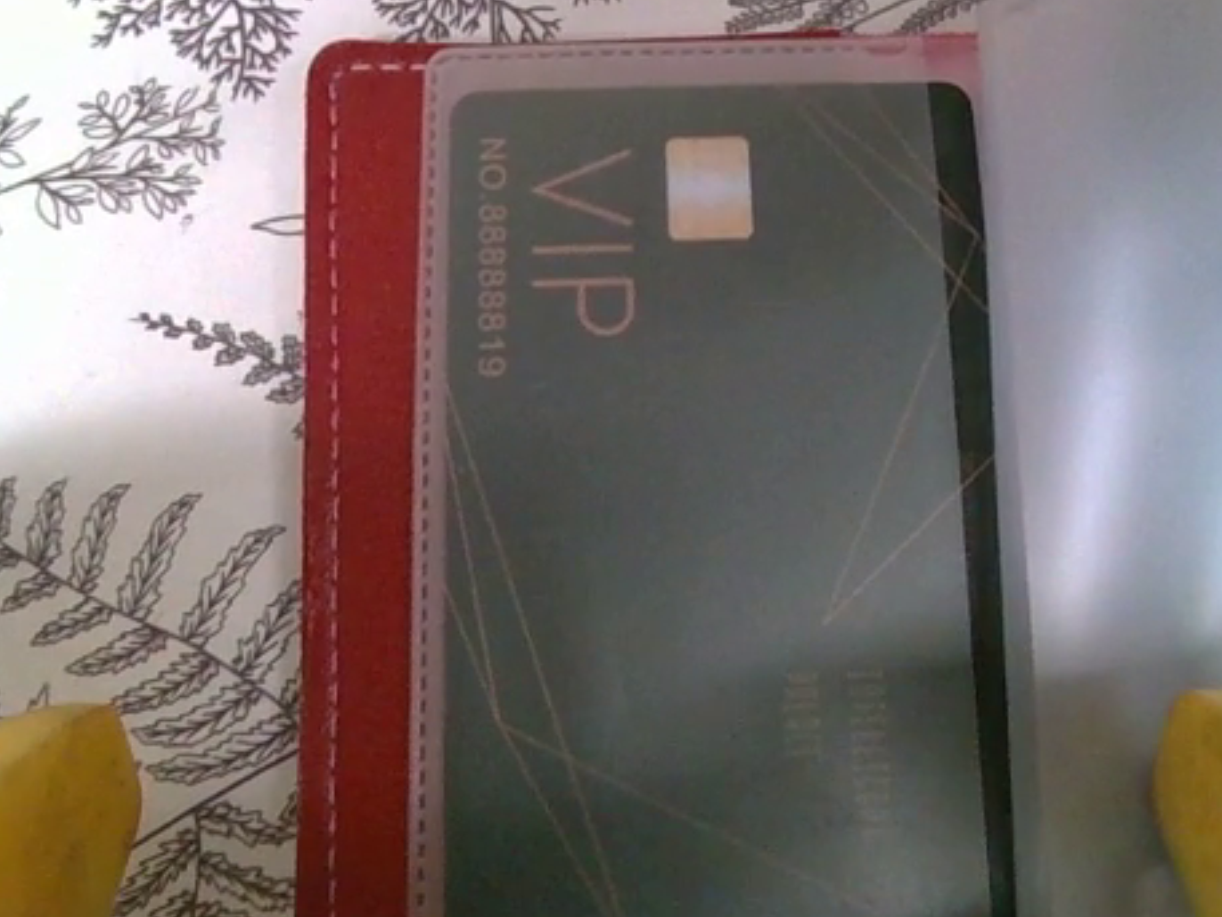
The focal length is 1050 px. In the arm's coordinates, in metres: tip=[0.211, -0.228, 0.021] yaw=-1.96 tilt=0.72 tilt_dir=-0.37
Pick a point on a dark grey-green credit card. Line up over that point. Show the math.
Dark grey-green credit card: at (712, 608)
Spot straight below the gripper: (646, 745)
Gap right in the image ≈ 0.007 m
Gap up in the image ≈ 0.013 m
Image right, in the arm's axes = (cos(yaw), sin(yaw)) = (cos(-1.96), sin(-1.96)) = (-0.379, -0.925)
Image up, in the arm's axes = (-sin(yaw), cos(yaw)) = (0.925, -0.379)
Move = gap right × image right + gap up × image up = 0.007 × (-0.379, -0.925) + 0.013 × (0.925, -0.379) = (0.009, -0.011) m
Target = tip + move = (0.211, -0.228) + (0.009, -0.011) = (0.220, -0.239) m
Distance to move = √(0.009² + (-0.011)²) = 0.014 m
Lined up already (within 0.02 m)? 0.014 < 0.02, so yes
